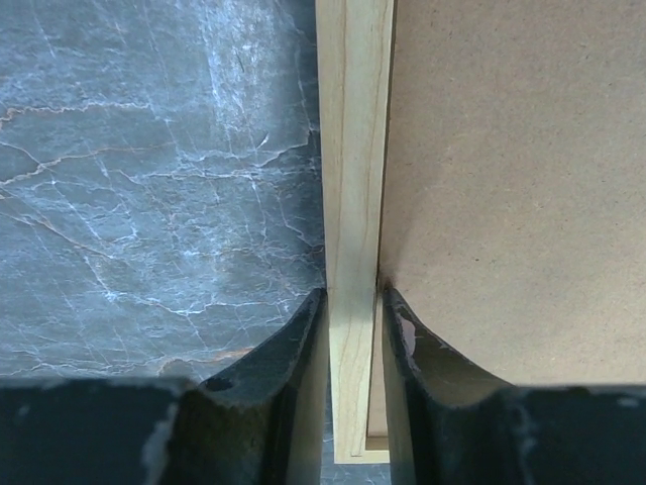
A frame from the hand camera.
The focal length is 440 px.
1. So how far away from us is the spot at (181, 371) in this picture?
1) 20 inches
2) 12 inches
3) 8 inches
3) 8 inches
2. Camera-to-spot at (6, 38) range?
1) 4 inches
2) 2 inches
1) 4 inches
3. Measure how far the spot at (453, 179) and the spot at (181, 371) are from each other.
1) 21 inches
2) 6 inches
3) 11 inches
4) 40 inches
2) 6 inches
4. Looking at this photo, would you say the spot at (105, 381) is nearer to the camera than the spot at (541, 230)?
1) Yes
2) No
1) Yes
